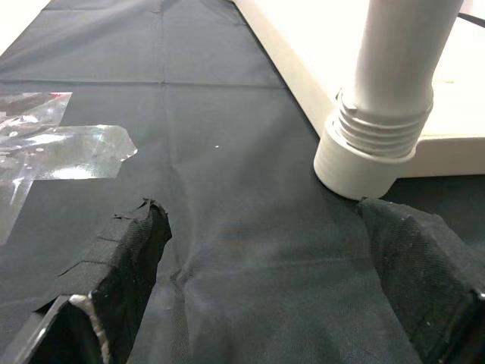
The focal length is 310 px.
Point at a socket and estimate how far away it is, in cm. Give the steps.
Location: (372, 151)
Endpoints: (350, 79), (432, 108)
Span in the image = √((432 − 350)² + (108 − 79)²) = 87 px
Real span ≈ 4.0 cm
Depth = focal length × real span ÷ span in the image = 310 × 4.0 ÷ 87 = 14.3 cm
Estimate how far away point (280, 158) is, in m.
0.203
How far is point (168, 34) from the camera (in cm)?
34.3
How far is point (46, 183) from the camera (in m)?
0.167
